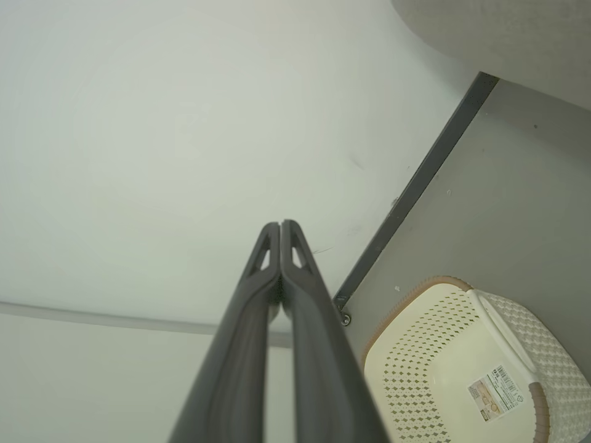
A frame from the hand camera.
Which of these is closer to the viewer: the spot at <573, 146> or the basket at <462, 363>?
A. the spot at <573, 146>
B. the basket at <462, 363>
A.
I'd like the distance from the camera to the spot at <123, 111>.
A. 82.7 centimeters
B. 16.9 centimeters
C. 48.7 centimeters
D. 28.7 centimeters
C.
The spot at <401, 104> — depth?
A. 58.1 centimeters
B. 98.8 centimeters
A.
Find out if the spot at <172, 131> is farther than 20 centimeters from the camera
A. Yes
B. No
A.
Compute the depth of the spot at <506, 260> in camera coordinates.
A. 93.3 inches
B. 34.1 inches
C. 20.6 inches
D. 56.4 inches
C.
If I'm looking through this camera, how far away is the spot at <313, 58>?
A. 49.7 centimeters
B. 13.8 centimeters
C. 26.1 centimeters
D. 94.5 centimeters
A.
